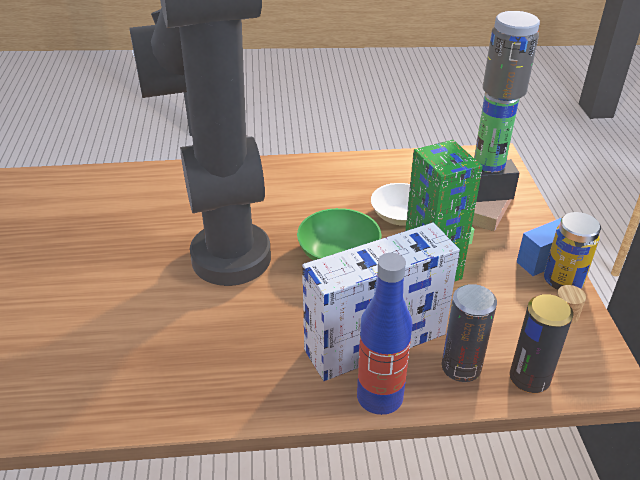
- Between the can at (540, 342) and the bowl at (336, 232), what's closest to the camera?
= can
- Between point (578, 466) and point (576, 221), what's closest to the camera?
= point (576, 221)
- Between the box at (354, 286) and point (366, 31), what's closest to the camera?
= box at (354, 286)
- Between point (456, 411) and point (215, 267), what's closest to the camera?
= point (456, 411)
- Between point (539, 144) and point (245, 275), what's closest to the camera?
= point (245, 275)
